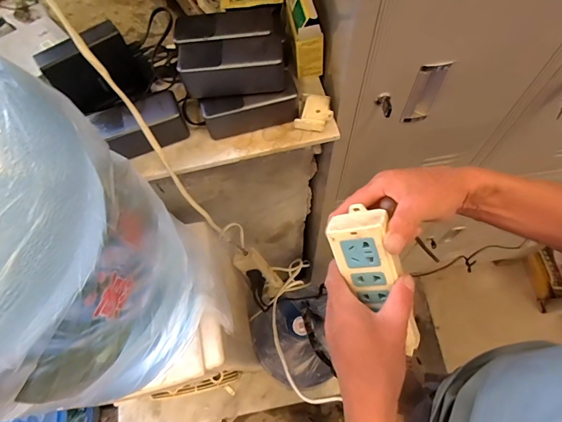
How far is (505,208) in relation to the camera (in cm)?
35.2

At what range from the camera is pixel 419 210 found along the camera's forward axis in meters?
0.33

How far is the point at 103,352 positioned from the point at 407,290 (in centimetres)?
28.3

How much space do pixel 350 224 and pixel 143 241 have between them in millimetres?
197

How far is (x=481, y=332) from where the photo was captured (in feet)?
4.32

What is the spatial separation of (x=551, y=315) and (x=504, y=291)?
0.555ft

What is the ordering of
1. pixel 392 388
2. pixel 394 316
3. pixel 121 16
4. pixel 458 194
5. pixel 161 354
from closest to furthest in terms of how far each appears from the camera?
pixel 392 388
pixel 394 316
pixel 458 194
pixel 161 354
pixel 121 16

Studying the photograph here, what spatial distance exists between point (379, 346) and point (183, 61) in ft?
1.30

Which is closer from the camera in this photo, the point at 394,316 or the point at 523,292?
the point at 394,316

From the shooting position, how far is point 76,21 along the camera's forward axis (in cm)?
54.6

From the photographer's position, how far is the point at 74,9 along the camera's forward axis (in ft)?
1.75

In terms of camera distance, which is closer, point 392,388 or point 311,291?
point 392,388

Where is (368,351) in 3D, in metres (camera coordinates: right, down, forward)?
(0.073, 0.118, 0.293)

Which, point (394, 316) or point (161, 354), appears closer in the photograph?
point (394, 316)

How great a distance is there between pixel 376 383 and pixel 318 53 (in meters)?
0.43

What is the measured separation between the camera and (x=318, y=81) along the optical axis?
0.55m

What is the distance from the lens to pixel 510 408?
0.29 metres

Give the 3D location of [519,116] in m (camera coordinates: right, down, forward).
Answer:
(0.391, -0.155, 0.573)

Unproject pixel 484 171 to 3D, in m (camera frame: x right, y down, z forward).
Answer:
(0.202, -0.040, 0.348)

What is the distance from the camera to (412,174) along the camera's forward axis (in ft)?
1.14

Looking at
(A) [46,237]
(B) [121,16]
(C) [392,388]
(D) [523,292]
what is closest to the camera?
(A) [46,237]

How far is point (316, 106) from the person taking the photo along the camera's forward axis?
49.5 centimetres

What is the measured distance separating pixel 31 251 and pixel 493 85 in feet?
2.04
